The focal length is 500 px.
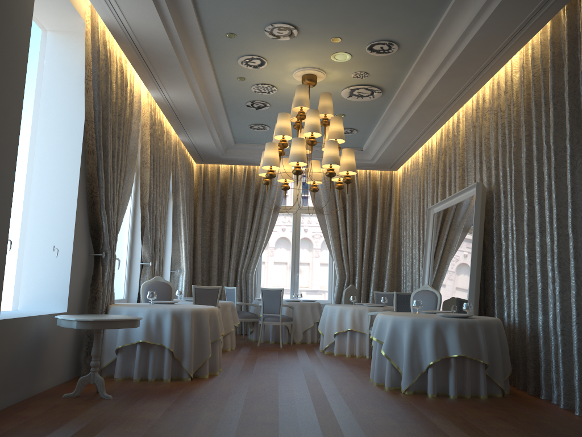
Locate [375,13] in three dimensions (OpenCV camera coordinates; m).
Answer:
(0.99, -2.40, 5.90)

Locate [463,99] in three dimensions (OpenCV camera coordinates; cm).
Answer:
(264, -183, 773)

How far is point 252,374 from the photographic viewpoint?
6.44 meters

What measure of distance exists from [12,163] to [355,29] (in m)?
4.18

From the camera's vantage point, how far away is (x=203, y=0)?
5.74m

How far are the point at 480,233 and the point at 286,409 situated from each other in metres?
3.72

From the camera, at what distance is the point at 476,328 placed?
5561 millimetres

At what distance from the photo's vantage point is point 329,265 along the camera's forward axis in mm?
12518

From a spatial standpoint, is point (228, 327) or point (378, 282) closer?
point (228, 327)

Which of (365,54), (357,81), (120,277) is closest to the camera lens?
(365,54)

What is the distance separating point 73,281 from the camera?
5730 millimetres

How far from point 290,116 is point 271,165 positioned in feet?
2.67

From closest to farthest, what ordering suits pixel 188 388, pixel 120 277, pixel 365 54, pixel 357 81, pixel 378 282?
pixel 188 388 < pixel 365 54 < pixel 357 81 < pixel 120 277 < pixel 378 282

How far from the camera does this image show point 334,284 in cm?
1226

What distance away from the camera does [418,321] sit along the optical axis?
565cm

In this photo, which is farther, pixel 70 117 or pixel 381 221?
pixel 381 221

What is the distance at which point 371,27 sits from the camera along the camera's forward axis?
20.3 ft

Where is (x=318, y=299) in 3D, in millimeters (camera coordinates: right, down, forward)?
(1027, 2997, 18782)

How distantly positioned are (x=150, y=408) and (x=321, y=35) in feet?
15.7

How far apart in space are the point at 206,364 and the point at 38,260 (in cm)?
227

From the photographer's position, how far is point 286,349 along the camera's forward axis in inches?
362

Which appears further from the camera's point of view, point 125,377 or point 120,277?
point 120,277

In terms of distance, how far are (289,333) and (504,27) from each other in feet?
22.8
